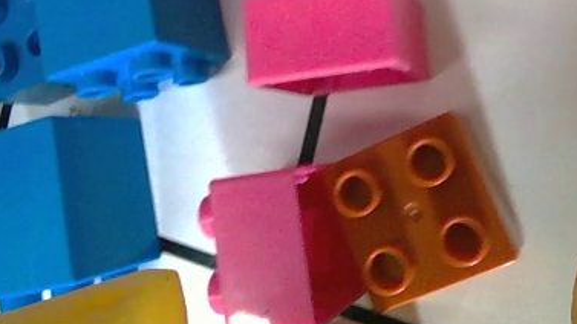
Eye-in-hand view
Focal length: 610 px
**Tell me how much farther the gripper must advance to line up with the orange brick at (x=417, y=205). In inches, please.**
about 1.1 inches

